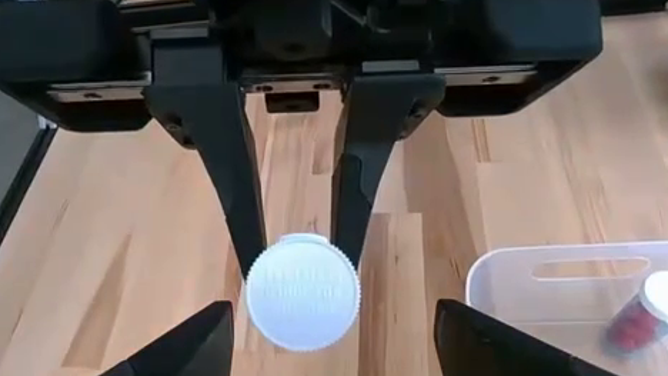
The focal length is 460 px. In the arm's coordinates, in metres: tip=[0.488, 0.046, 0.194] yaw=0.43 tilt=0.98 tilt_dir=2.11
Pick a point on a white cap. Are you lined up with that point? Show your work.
White cap: at (301, 292)
Where the gripper would land, going straight down: (341, 316)
Offset right in the image: about -0.008 m
Offset up in the image: about 0.002 m
Image right, in the arm's axes = (cos(yaw), sin(yaw)) = (cos(0.43), sin(0.43)) = (0.909, 0.417)
Image up, in the arm's axes = (-sin(yaw), cos(yaw)) = (-0.417, 0.909)
Move = offset right * image right + offset up * image up = -0.008 * (0.909, 0.417) + 0.002 * (-0.417, 0.909) = (-0.008, -0.002) m
New position = tip + move = (0.488, 0.046) + (-0.008, -0.002) = (0.480, 0.044) m
Length of the move = sqrt((-0.008)^2 + (-0.002)^2) = 0.008 m
Lined up (within 0.02 m)? 0.008 < 0.02, so yes
